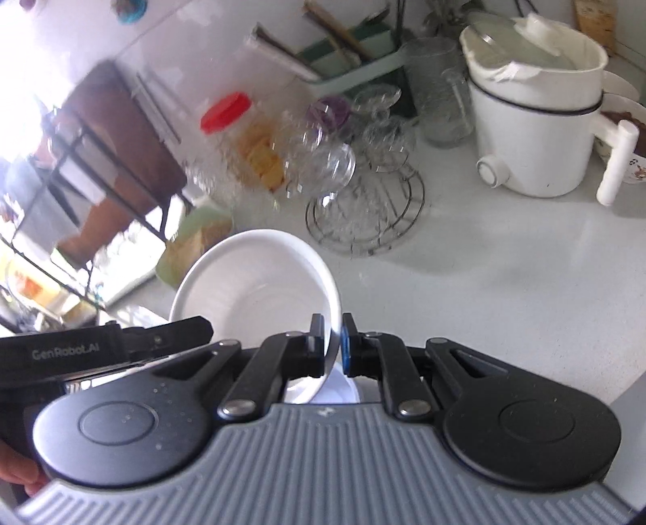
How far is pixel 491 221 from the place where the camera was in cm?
31.1

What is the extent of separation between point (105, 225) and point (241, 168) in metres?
0.339

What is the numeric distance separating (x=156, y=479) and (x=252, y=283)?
0.143 metres

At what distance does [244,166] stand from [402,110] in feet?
0.859

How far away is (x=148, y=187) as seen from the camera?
45.7 cm

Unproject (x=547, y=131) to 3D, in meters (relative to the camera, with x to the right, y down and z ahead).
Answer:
(0.217, -0.116, 0.216)

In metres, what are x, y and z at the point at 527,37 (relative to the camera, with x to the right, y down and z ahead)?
(0.201, -0.213, 0.188)

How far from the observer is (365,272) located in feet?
1.128

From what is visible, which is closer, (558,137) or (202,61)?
(558,137)

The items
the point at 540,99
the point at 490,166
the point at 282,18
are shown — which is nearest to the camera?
the point at 540,99

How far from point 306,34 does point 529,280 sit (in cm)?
47.6

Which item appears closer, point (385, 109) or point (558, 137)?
point (558, 137)

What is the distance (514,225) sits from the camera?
29.6 cm

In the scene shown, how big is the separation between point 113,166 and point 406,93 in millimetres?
489

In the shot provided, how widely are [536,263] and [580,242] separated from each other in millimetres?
68

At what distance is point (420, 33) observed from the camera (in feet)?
1.221

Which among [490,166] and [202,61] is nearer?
[490,166]

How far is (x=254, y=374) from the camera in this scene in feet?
0.228

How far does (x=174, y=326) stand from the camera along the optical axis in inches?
5.47

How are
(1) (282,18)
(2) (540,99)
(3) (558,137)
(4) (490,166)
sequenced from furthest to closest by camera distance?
1. (1) (282,18)
2. (4) (490,166)
3. (3) (558,137)
4. (2) (540,99)

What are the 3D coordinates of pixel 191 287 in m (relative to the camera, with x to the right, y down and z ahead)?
(-0.081, 0.022, 0.164)

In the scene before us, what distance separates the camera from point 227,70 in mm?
409

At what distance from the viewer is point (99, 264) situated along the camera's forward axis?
516mm
